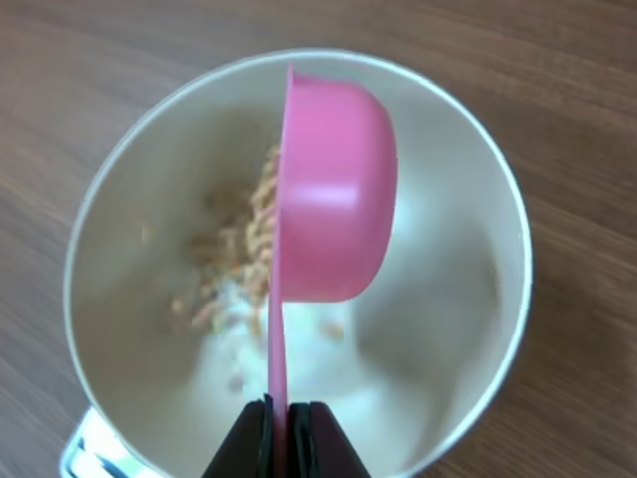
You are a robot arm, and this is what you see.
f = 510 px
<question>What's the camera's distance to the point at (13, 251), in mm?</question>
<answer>around 326 millimetres</answer>
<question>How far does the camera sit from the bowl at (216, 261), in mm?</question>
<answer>around 243 millimetres</answer>
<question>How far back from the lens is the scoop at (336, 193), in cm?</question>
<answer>around 12.3 centimetres</answer>
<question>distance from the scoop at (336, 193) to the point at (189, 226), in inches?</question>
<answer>around 5.5 inches</answer>
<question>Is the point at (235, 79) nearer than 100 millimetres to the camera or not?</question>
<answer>no</answer>
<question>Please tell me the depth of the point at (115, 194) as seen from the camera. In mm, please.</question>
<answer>around 209 millimetres</answer>
